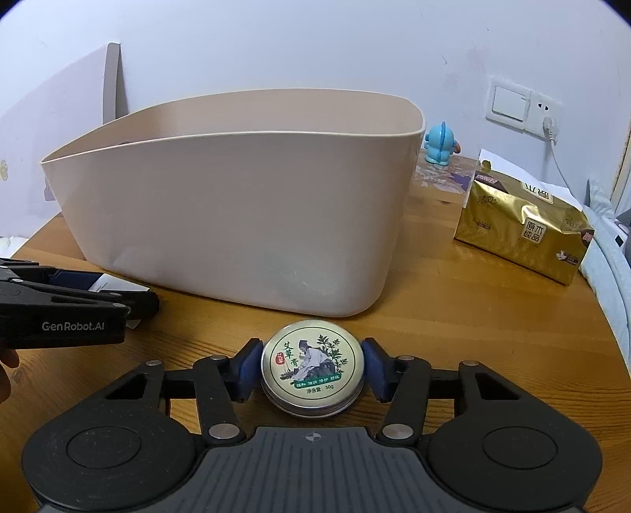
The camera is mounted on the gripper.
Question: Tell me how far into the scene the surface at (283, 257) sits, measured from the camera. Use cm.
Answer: 14.8 cm

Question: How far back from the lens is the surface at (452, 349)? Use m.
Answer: 0.169 m

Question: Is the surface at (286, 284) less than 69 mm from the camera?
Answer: nope

